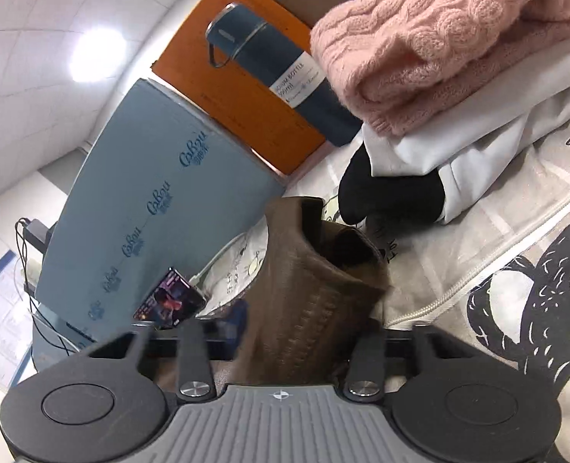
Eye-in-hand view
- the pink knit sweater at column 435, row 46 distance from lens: 0.11 meters.
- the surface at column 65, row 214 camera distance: 0.36 meters.
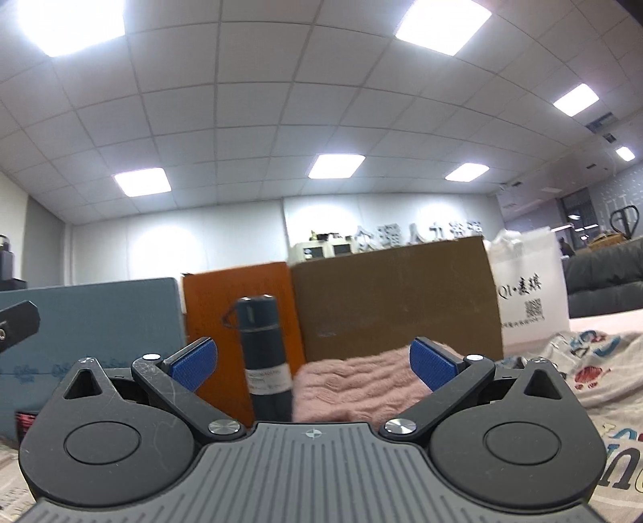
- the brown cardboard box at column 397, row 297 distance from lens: 0.52 meters.
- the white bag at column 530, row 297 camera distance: 0.56 meters.
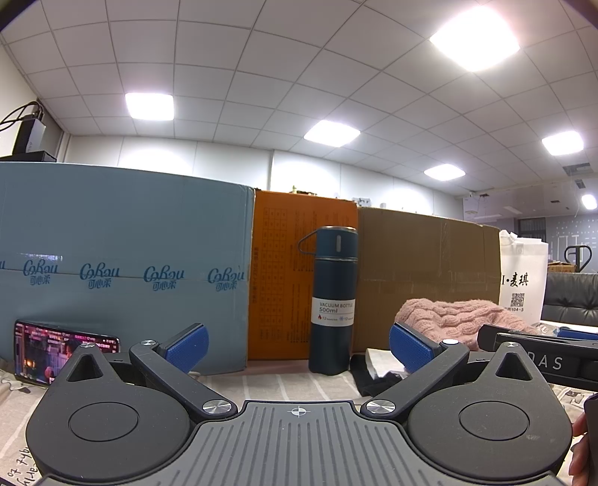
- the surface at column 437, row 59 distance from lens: 1.67 meters.
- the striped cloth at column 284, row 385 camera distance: 0.33 meters.
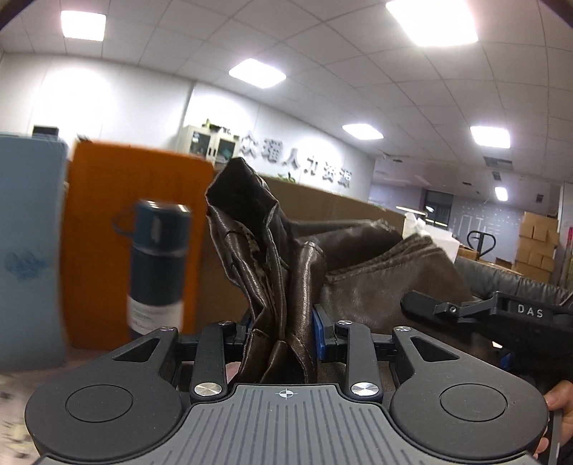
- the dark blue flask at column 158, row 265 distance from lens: 0.24 meters.
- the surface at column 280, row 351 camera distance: 0.10 meters.
